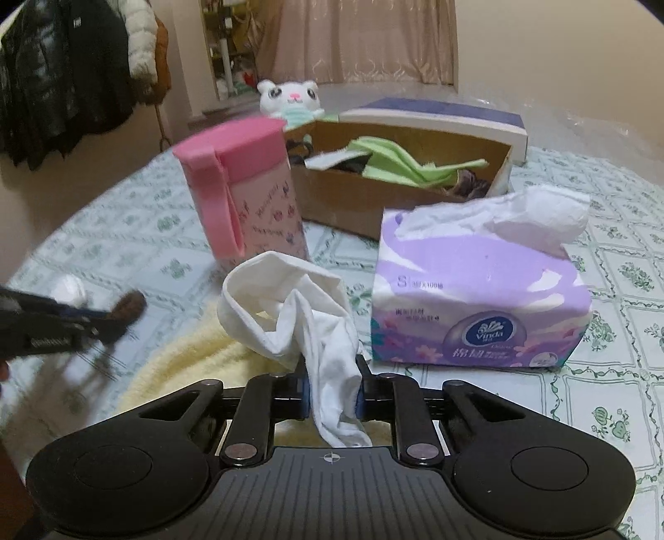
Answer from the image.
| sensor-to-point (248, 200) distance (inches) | 8 |
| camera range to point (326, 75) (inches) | 71 |
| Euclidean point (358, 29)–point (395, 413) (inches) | 89 |
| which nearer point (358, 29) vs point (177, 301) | point (177, 301) |
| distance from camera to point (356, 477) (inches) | 2 |
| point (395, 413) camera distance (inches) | 3 |
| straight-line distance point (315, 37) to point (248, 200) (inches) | 86 |
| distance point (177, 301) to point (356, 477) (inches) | 10 |
